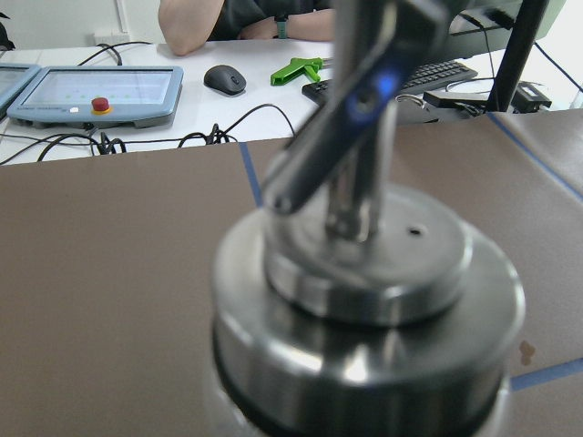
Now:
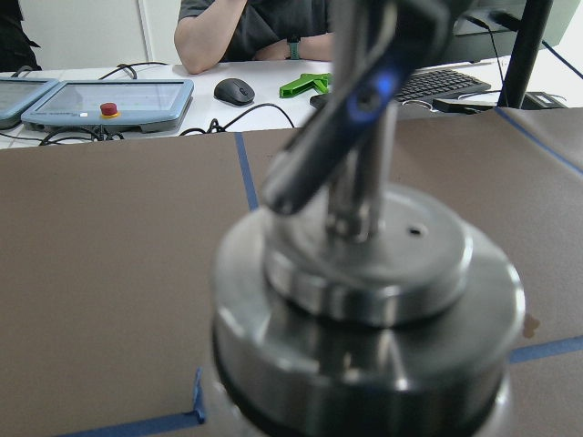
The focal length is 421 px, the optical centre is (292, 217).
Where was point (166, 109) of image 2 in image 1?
[159, 103]
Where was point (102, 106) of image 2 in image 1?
[93, 102]
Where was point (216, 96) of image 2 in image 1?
[206, 84]
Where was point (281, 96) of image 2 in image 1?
[273, 83]
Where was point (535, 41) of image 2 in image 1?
[527, 42]
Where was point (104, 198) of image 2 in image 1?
[120, 223]
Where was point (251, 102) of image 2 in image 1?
[243, 91]
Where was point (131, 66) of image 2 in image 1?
[114, 47]
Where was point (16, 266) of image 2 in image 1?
[48, 303]
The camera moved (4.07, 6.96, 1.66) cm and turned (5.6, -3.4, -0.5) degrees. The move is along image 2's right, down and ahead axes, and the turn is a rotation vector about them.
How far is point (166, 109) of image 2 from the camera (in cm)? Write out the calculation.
Match in image 1: (159, 103)
Lens distortion: small
Corrected for the turn = (159, 103) rotated by (-5.6, 3.4, 0.5) degrees = (189, 147)
Shift in y = 147 - 109 = 38 px
Pixels from centre = 147 - 217 = -70 px
Depth = (focal length × move down - pixels from centre × move ahead) / shift = (421 × 6.96 - (-70) × 1.66) / 38 = (2930.16 - (-116.2)) / 38 = 3046.36 / 38 = 80.2 cm
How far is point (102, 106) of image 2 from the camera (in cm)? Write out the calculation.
Match in image 1: (93, 102)
Lens distortion: small
Corrected for the turn = (93, 102) rotated by (-5.6, 3.4, 0.5) degrees = (127, 146)
Shift in y = 146 - 106 = 40 px
Pixels from centre = 146 - 217 = -71 px
Depth = (focal length × move down - pixels from centre × move ahead) / shift = (421 × 6.96 - (-71) × 1.66) / 40 = (2930.16 - (-117.86)) / 40 = 3048.02 / 40 = 76.2 cm
